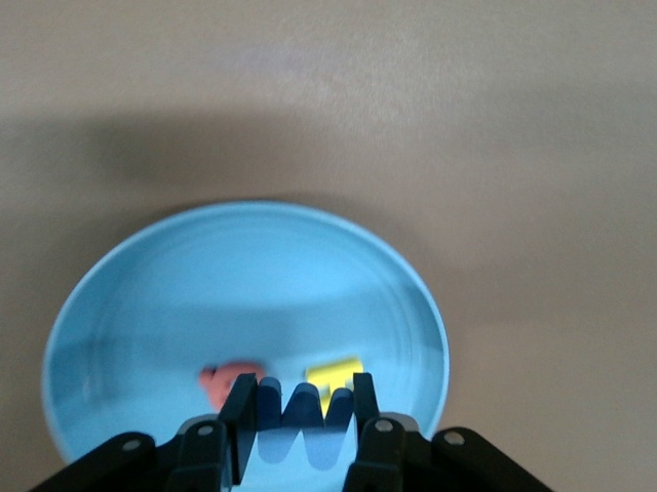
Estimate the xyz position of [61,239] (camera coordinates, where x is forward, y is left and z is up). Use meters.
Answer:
(0.188, 0.129, 0.004)

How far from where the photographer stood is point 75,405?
19.3 cm

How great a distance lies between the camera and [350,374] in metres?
0.220

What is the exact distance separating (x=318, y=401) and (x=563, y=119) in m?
0.185

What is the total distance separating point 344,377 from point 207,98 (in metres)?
0.159

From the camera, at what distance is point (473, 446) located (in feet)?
0.342

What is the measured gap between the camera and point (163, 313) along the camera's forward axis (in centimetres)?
19.8

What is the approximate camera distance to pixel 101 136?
0.583 ft

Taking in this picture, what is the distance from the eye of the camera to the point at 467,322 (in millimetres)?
232

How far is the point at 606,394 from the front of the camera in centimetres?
26.4

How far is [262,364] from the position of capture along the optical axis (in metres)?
0.215

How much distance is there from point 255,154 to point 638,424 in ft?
1.035

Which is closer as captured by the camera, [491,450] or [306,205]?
[491,450]

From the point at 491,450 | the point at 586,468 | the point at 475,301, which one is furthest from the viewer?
the point at 586,468

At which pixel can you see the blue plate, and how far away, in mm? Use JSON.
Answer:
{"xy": [247, 288], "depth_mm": 201}

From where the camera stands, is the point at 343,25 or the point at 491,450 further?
the point at 343,25

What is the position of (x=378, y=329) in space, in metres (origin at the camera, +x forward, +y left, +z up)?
(0.215, -0.026, -0.045)

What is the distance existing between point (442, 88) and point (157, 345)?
19.2 cm
